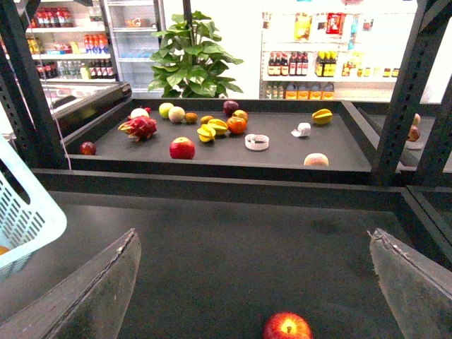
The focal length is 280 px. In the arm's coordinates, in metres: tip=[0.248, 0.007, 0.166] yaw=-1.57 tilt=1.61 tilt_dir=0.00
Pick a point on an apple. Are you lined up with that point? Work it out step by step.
Apple: at (287, 327)
Spot straight below the gripper: below the picture
Offset right in the picture ≈ 0.077 m
Offset up in the picture ≈ 0.193 m
Picture right, in the arm's axes = (cos(yaw), sin(yaw)) = (cos(-1.57), sin(-1.57)) = (0.001, -1.000)
Picture up, in the arm's axes = (-sin(yaw), cos(yaw)) = (1.000, 0.001)
Move = offset right × picture right + offset up × picture up = 0.077 × (0.001, -1.000) + 0.193 × (1.000, 0.001) = (0.193, -0.077) m
Target = tip + move = (0.248, 0.007) + (0.193, -0.077) = (0.441, -0.070) m
Length of the move = √(0.193² + (-0.077)²) = 0.208 m
Lined up (within 0.02 m)? 0.208 ≥ 0.02, so no
